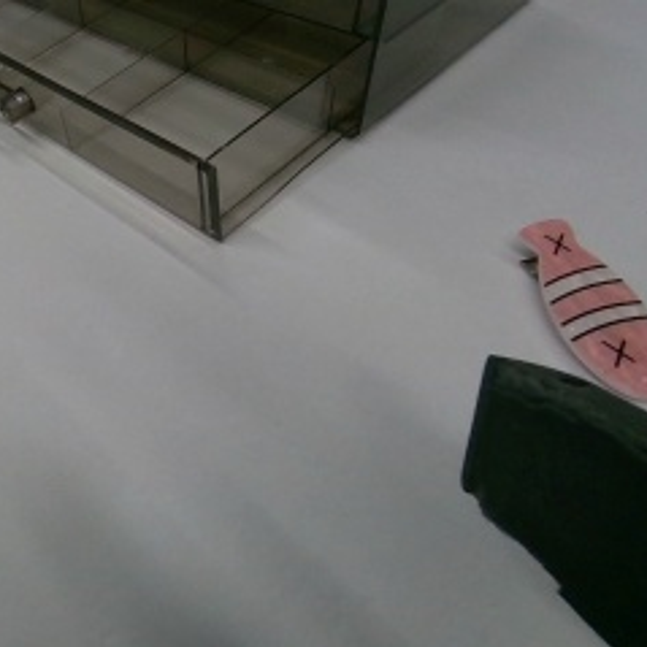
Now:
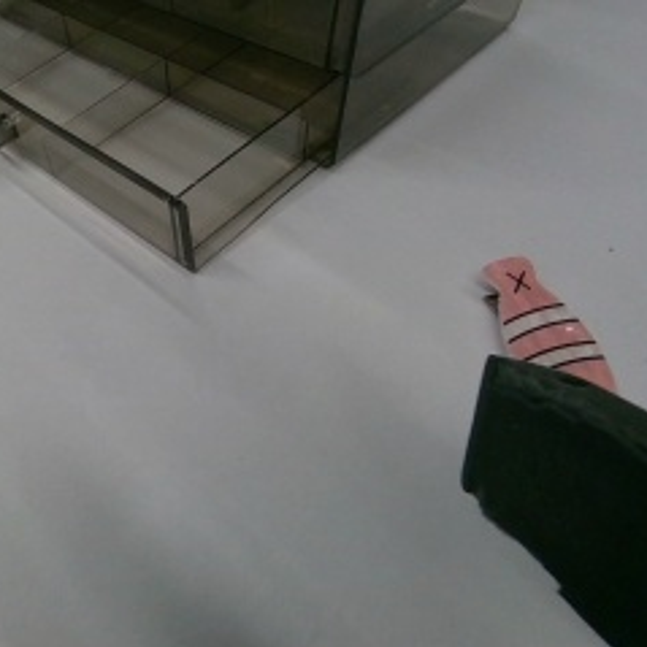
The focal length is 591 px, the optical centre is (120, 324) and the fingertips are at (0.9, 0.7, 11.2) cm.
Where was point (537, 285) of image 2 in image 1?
[578, 246]
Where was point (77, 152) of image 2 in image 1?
[100, 123]
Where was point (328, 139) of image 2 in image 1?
[353, 109]
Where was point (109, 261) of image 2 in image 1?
[132, 233]
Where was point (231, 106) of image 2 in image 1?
[252, 79]
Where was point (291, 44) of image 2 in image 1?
[315, 10]
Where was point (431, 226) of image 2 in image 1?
[462, 193]
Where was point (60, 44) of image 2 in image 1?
[73, 24]
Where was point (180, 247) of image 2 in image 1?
[206, 215]
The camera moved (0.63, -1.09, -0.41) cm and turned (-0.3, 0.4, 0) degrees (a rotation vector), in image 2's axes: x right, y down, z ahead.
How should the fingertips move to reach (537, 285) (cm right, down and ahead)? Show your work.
Match in image 1: (578, 246)
Lens distortion: small
Corrected for the turn = (578, 246) rotated by (0.3, -0.4, 0) degrees = (572, 243)
Shift in y = 243 - 285 = -42 px
Pixels from centre = 243 - 324 = -81 px
Depth = (focal length * move down - pixels from centre * move ahead) / shift = (591 * (-1.09) - (-81) * (-0.41)) / (-42) = (-644.19 - 33.21) / (-42) = -677.4 / (-42) = 16.1 cm
Right of the camera = (x - centre x) * depth / focal length = (537 - 120) * 16.1 / 591 = 11.4 cm
Down from the camera = (y - centre y) * depth / focal length = (285 - 324) * 16.1 / 591 = -1.1 cm
From the fingertips = (right, down, depth) - fingertips = (11.4, -1.1, 16.1) - (0.9, 0.7, 11.2) = (10.5, -1.8, 4.9) cm
Between the fingers? no
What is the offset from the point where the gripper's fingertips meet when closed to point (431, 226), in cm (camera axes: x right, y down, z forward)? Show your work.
Match in image 1: (462, 193)
Lens distortion: small
Corrected for the turn = (462, 193) rotated by (0.3, -0.4, 0) degrees = (457, 190)
Shift in y = 190 - 226 = -36 px
Pixels from centre = 190 - 324 = -134 px
Depth = (focal length * move down - pixels from centre * move ahead) / shift = (591 * (-1.09) - (-134) * (-0.41)) / (-36) = (-644.19 - 54.94) / (-36) = -699.13 / (-36) = 19.4 cm
Right of the camera = (x - centre x) * depth / focal length = (431 - 120) * 19.4 / 591 = 10.2 cm
Down from the camera = (y - centre y) * depth / focal length = (226 - 324) * 19.4 / 591 = -3.2 cm
From the fingertips = (right, down, depth) - fingertips = (10.2, -3.2, 19.4) - (0.9, 0.7, 11.2) = (9.3, -3.9, 8.2) cm
Between the fingers? no
